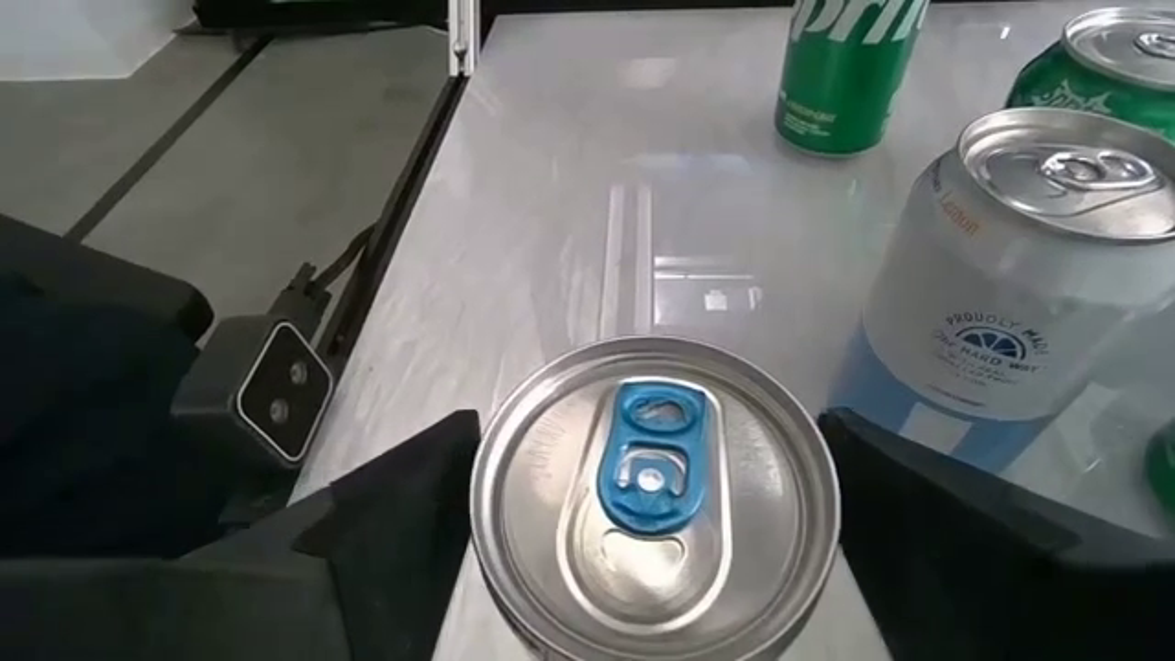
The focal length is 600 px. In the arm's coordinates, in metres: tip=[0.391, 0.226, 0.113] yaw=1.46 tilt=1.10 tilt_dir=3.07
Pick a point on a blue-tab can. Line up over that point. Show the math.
Blue-tab can: pixel (654, 494)
Going straight down, the gripper lands at: (654, 431)
Gap right in the image ≈ -0.002 m
Gap up in the image ≈ -0.021 m
Image right, in the arm's axes = (cos(yaw), sin(yaw)) = (cos(1.46), sin(1.46)) = (0.111, 0.994)
Image up, in the arm's axes = (-sin(yaw), cos(yaw)) = (-0.994, 0.111)
Move = gap right · image right + gap up · image up = -0.002 · (0.111, 0.994) + (-0.021) · (-0.994, 0.111) = (0.021, -0.004) m
New position = tip + move = (0.391, 0.226) + (0.021, -0.004) = (0.412, 0.222) m
Length of the move = √(0.021² + (-0.004)²) = 0.021 m
Lined up already (within 0.02 m)? 0.021 ≥ 0.02, so no
